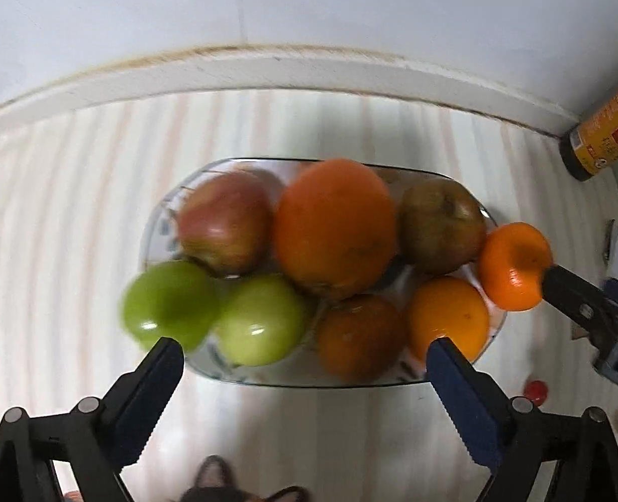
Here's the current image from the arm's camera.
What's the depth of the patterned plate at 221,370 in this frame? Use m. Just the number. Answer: 0.182
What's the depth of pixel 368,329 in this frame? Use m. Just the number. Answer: 0.161
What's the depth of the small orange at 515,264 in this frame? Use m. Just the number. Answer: 0.163
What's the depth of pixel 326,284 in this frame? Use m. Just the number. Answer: 0.162
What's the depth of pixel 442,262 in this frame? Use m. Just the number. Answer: 0.180
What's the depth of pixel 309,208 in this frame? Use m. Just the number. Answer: 0.157
